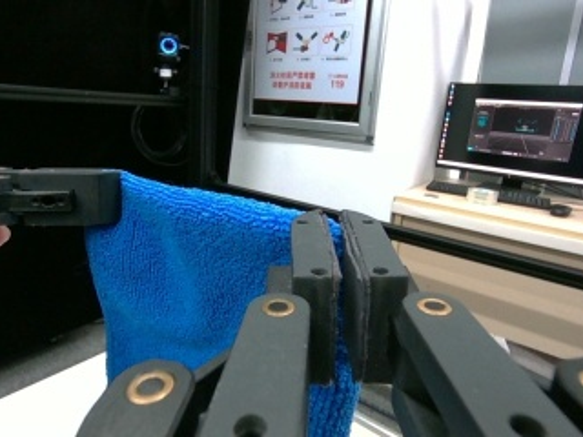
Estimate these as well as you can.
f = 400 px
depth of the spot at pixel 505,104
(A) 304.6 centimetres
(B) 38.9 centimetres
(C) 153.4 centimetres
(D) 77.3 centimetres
C
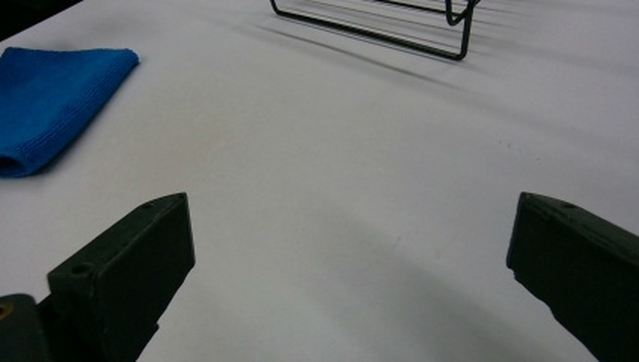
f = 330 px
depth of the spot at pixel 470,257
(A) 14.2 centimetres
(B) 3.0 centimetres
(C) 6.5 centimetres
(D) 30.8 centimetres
A
